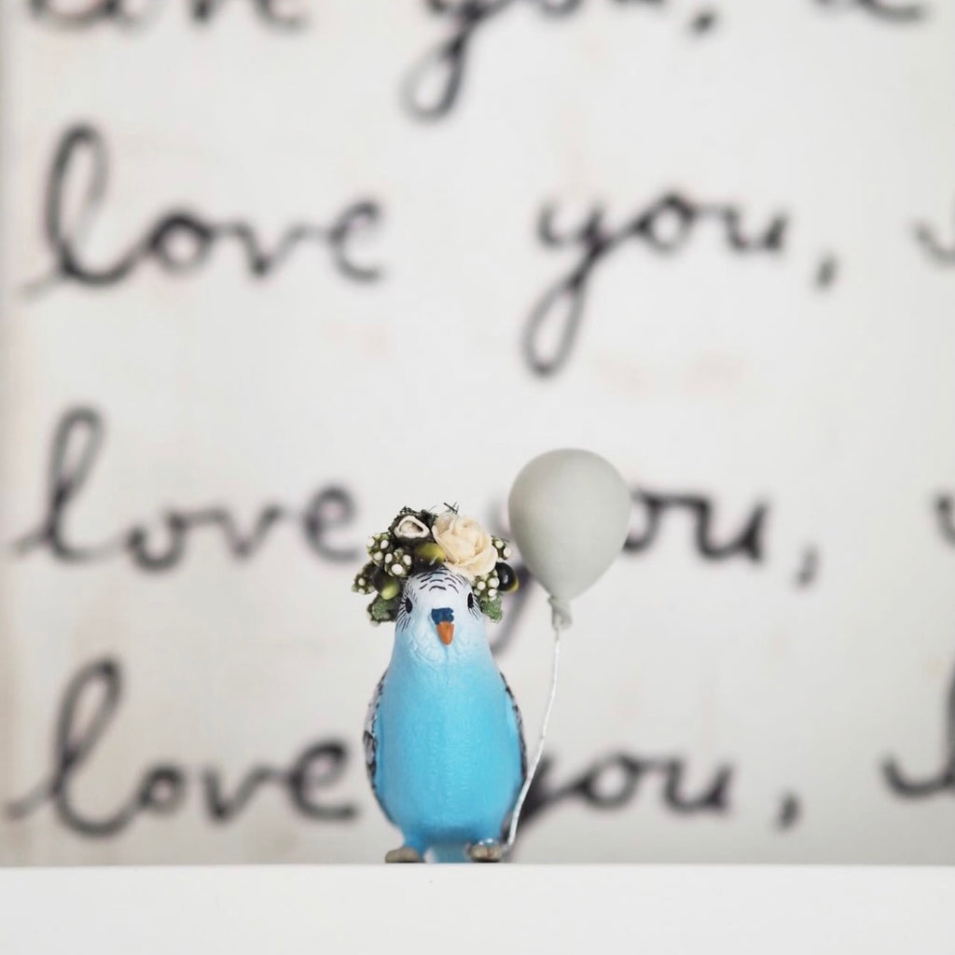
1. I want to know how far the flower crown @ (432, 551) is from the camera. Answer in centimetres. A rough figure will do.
That's 49 cm.
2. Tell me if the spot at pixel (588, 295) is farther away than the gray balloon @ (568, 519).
Yes.
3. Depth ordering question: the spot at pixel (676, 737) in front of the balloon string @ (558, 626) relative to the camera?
No.
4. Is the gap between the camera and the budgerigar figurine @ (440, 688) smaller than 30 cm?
No.
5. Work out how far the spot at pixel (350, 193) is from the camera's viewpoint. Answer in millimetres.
620 mm from the camera.
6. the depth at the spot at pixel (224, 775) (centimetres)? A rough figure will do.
Around 60 cm.
